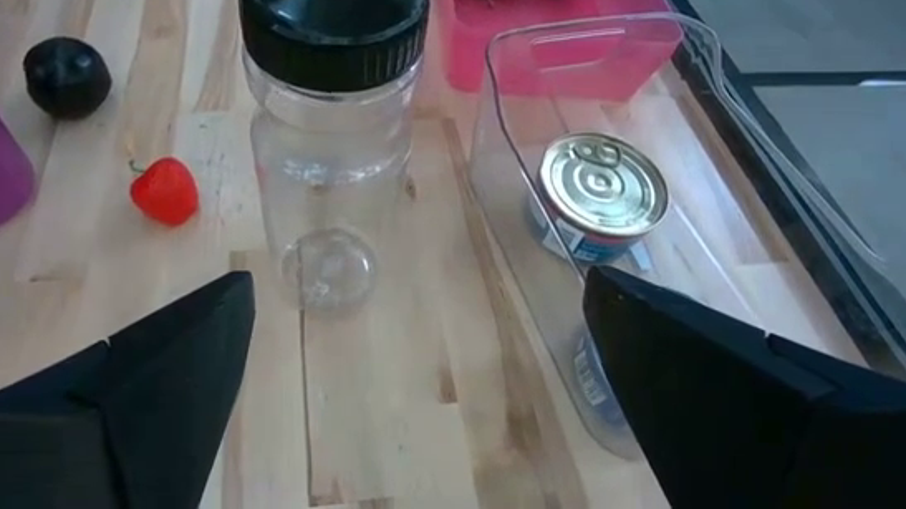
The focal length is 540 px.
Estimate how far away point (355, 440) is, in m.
0.293
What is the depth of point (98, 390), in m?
0.061
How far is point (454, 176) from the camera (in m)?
0.406
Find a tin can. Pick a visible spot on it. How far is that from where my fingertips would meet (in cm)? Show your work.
Where the fingertips would meet: at (433, 297), depth ~ 10.9 cm
Tin can: at (603, 186), depth ~ 35.4 cm
Ahead = object depth - fingertip depth = 35.4 - 10.9 = 24.5 cm
Right of the fingertips ~ 13.6 cm
Down from the fingertips ~ -3.1 cm
Straight-line distance = sqrt(ahead**2 + right**2 + down**2) = sqrt(24.5**2 + 13.6**2 + (-3.1)**2) = 28.2 cm
